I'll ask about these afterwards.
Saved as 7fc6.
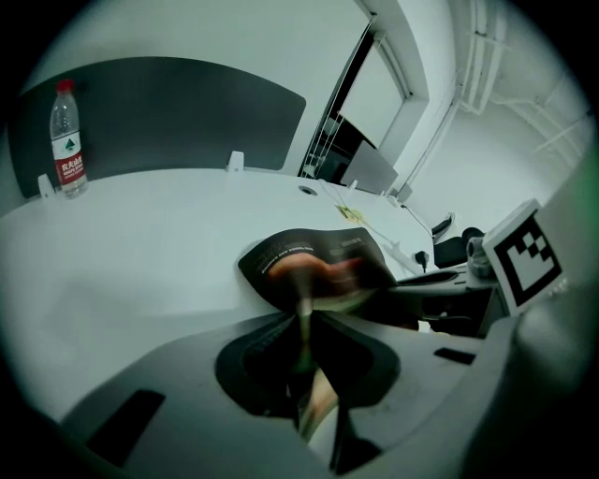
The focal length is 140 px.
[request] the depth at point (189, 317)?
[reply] 10.1 cm
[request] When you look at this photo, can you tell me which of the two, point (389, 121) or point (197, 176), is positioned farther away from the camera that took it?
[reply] point (389, 121)
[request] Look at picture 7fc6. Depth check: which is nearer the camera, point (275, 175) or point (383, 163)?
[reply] point (275, 175)
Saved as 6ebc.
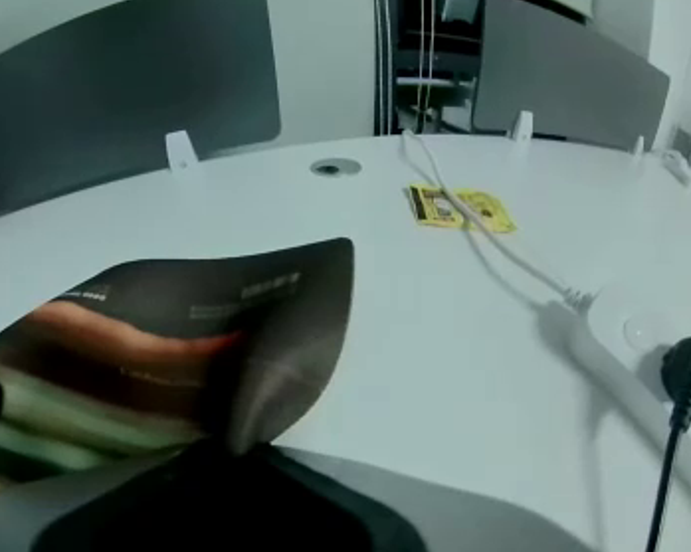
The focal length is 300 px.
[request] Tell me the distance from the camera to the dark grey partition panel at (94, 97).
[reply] 27.9 cm
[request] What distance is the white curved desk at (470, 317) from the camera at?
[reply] 20.7 cm
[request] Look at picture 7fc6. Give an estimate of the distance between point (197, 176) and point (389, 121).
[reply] 145.4 cm
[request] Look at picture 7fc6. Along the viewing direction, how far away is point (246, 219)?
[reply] 23.0 cm
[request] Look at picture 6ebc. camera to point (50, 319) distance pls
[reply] 10.8 cm
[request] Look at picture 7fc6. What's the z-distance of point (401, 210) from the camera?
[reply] 103.2 cm
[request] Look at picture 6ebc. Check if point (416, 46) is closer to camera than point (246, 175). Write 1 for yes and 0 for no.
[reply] 0
